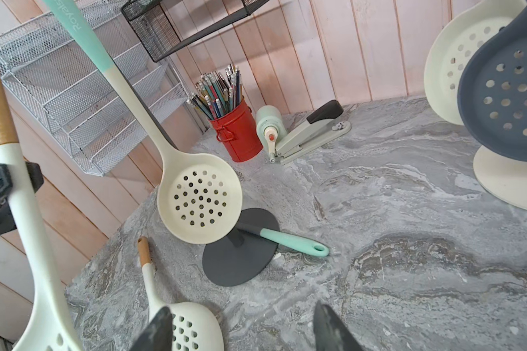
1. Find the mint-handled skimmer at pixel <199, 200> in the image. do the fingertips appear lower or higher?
In the image, the fingertips appear lower than the mint-handled skimmer at pixel <199, 200>.
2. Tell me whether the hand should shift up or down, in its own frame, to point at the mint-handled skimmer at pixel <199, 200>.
Move down.
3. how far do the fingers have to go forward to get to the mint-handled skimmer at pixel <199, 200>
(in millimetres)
The mint-handled skimmer at pixel <199, 200>: 223 millimetres.
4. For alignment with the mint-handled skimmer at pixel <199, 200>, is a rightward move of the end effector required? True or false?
false
